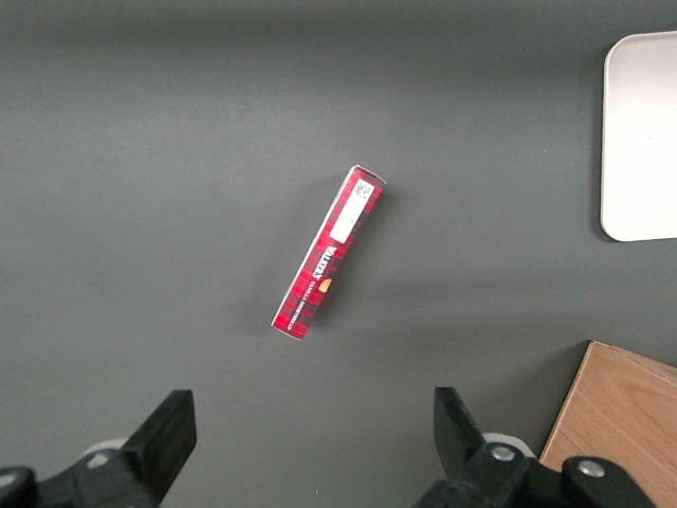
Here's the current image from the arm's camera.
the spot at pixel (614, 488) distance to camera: 8.7 cm
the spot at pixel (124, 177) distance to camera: 53.7 cm
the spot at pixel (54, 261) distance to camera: 55.2 cm
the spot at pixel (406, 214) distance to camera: 55.0 cm
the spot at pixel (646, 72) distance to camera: 52.7 cm
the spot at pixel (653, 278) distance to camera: 57.5 cm
